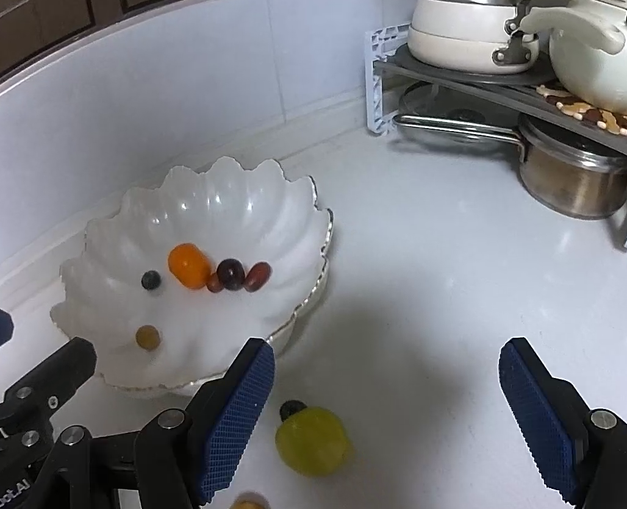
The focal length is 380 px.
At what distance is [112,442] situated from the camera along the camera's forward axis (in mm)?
75

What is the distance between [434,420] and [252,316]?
0.581ft

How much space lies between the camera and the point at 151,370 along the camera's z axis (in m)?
0.30

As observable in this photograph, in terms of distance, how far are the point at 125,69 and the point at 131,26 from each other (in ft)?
0.17

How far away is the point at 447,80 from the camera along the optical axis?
14.99 inches

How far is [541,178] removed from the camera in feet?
1.22

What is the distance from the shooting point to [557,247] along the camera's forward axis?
0.34 metres

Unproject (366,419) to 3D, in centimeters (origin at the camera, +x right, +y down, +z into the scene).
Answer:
(3.5, 12.2, 25.7)

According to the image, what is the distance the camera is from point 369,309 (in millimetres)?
329

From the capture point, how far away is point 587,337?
26.0 cm

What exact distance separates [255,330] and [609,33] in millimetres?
394

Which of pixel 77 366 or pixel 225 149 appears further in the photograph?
pixel 225 149

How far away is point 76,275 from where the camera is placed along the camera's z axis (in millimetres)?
338

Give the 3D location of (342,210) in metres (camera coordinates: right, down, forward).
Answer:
(0.033, -0.052, 0.434)

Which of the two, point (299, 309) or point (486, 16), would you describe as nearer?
point (299, 309)

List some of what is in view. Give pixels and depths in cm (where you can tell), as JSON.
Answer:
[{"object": "green fruit", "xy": [313, 441], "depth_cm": 21.4}, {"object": "bowl", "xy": [235, 199], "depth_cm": 42.0}, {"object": "small dark fruit", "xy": [291, 409]}, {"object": "rack", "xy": [544, 106], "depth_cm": 31.1}]

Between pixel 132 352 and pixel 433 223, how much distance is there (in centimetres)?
33.7

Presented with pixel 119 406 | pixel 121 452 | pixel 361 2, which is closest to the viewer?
pixel 121 452
